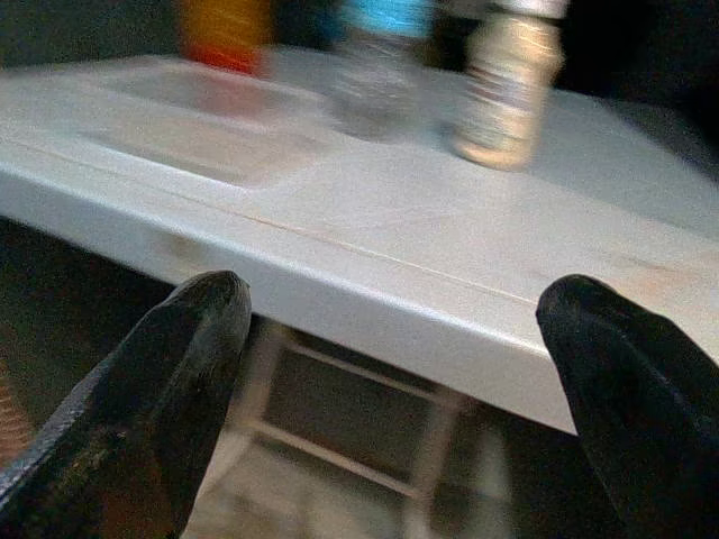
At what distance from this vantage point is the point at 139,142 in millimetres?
354

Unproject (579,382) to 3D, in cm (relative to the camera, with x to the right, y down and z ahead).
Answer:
(4.1, 2.2, 8.4)

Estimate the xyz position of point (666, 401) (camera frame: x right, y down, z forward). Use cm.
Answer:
(4.2, 1.9, 6.2)

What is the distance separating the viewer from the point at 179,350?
6.6 cm

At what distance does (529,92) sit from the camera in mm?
348

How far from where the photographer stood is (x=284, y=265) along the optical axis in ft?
0.77

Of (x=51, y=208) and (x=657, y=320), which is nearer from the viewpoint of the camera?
(x=657, y=320)

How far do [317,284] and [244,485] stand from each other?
2.549 ft

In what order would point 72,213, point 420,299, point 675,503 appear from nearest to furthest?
point 675,503
point 420,299
point 72,213

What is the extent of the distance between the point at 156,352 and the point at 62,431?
1.5 cm

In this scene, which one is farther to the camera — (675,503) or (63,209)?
(63,209)

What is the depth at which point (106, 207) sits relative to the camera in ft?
0.89

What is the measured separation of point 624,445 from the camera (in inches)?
2.81

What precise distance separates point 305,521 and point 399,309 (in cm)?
76.5

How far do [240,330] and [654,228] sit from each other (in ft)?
1.06

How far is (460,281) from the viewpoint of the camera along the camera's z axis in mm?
231

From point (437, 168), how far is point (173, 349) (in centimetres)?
32.8

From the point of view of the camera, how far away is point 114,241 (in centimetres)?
28.2

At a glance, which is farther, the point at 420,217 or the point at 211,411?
the point at 420,217

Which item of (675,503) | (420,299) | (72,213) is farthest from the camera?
(72,213)

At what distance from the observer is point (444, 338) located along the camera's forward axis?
0.21m

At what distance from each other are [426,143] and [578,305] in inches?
14.09

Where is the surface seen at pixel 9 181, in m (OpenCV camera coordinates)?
(-0.235, -0.054, 0.303)
